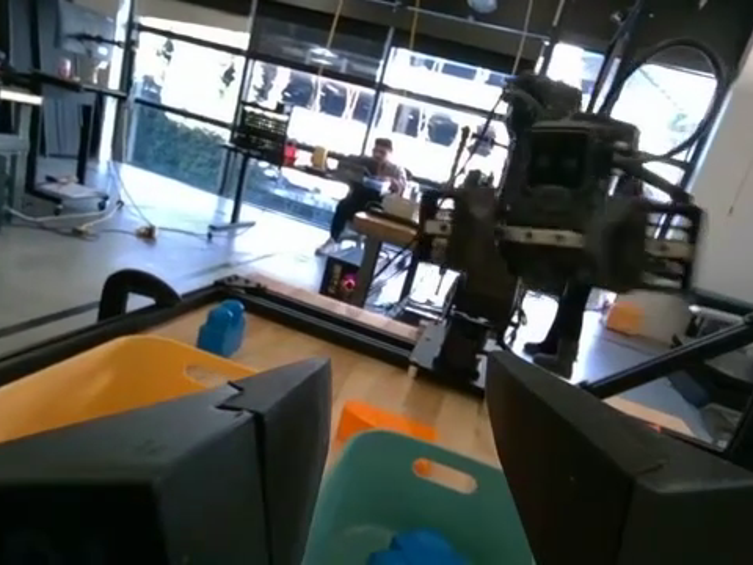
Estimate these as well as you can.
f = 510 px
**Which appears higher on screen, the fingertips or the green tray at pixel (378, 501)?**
The fingertips are higher in the picture.

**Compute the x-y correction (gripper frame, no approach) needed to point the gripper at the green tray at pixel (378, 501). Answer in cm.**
The gripper should go 0.2 cm right and 22.8 cm down.

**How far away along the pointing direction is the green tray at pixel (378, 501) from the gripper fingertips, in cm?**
20.8 cm ahead.

